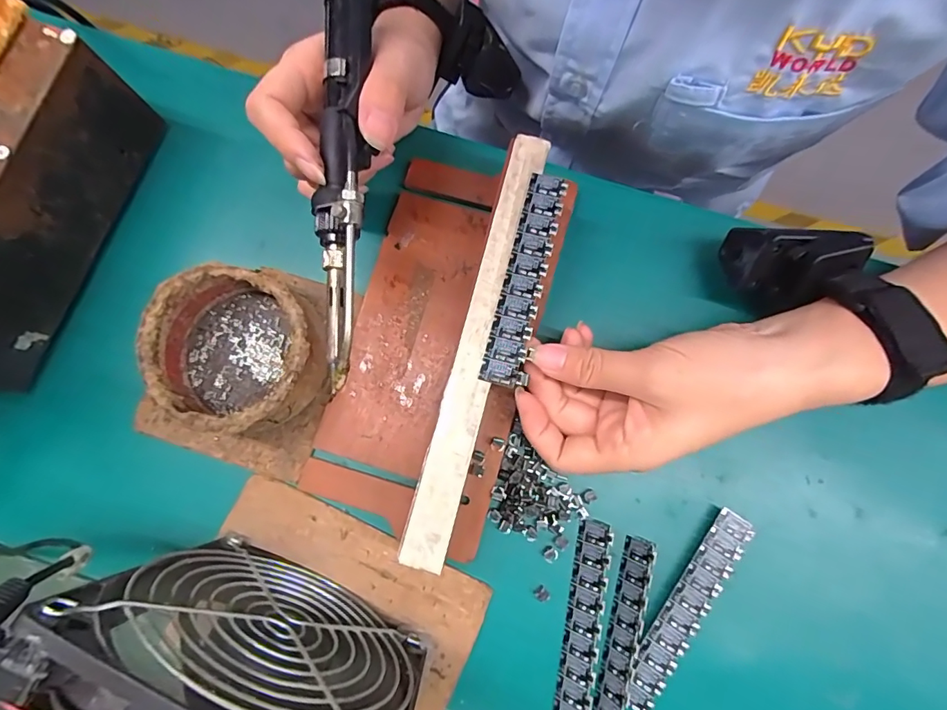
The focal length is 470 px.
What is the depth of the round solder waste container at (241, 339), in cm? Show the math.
Opposite edges: (135, 348), (324, 348)
Physical size ≈ 9.9 cm
Size in the image = 324 − 135 = 189 px
Depth = focal length × physical size ÷ size in the image = 470 × 9.9 ÷ 189 = 24.6 cm
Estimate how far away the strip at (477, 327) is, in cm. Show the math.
Opposite edges: (535, 138), (418, 568)
Physical size ≈ 21.8 cm
Size in the image = √((535 − 418)² + (568 − 138)²) = 446 px
Depth = focal length × physical size ÷ size in the image = 470 × 21.8 ÷ 446 = 23.0 cm
